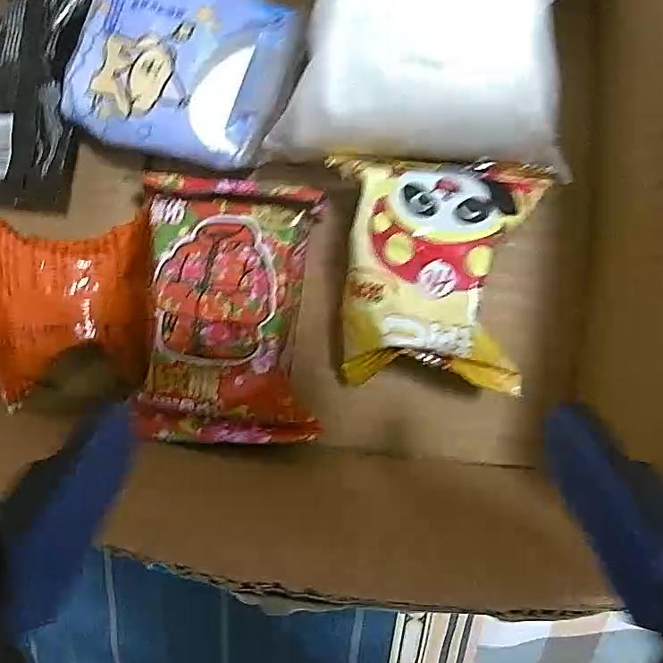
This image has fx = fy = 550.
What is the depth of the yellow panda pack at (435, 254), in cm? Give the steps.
Real span ≈ 6.8 cm
Edges: (428, 363), (441, 165)
Span in the image = √((441 − 428)² + (363 − 165)²) = 198 px
Depth = focal length × real span ÷ span in the image = 550 × 6.8 ÷ 198 = 18.9 cm
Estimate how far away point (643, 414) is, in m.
0.147
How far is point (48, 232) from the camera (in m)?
0.246
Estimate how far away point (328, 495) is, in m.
0.172
